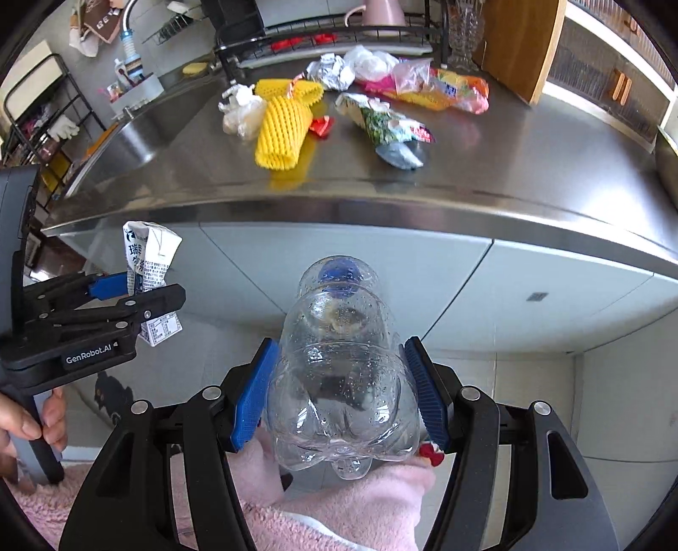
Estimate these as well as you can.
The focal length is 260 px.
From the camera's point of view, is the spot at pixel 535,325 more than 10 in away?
Yes.
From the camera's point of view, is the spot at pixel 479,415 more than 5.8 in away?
No.
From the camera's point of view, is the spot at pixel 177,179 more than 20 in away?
No.
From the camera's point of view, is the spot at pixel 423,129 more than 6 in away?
Yes.
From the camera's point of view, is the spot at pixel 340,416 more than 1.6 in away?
Yes.
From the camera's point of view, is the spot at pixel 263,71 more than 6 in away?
Yes.
